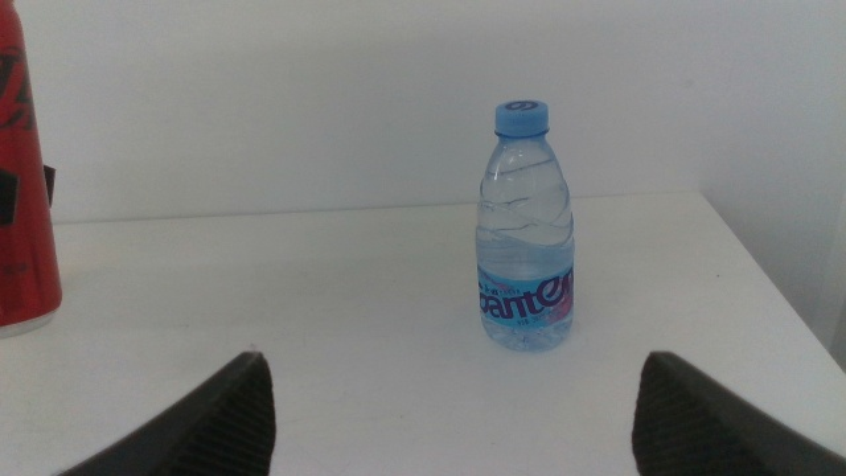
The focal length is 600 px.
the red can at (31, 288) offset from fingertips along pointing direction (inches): 5.7
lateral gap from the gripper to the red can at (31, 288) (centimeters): 18.5 left
